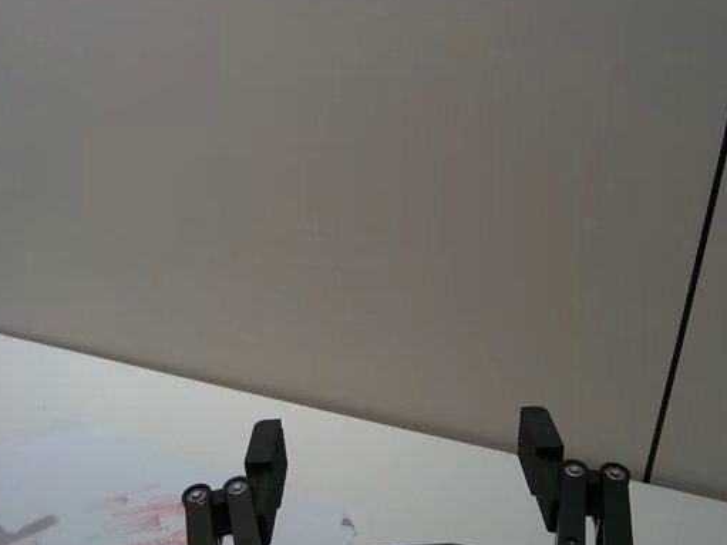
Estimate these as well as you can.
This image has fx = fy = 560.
* **camera range to the paper @ (34, 477):** 0.417 m.
* **pixel (226, 461) ↔ the paper @ (34, 477) distance:** 0.138 m.
* **distance camera to pixel (673, 421):** 0.376 m.
* **pixel (137, 374) distance to camera:** 0.540 m.
* **pixel (397, 478) z-depth:** 0.415 m.
